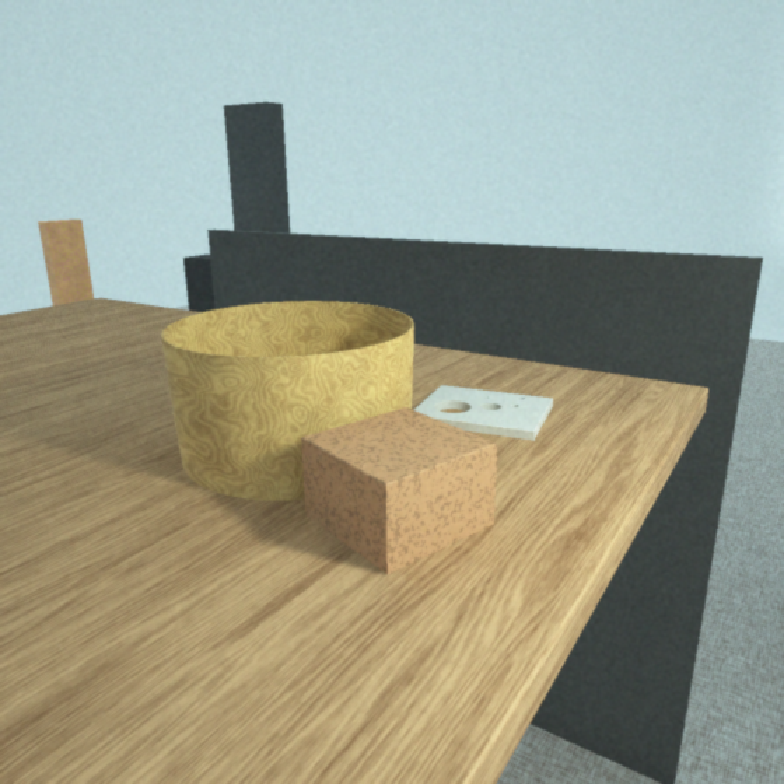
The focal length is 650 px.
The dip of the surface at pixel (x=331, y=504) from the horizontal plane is 90 deg.
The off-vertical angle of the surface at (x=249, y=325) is 1 deg.
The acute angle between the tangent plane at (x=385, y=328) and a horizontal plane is 89 deg.
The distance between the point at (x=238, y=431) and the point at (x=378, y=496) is 138 millimeters.
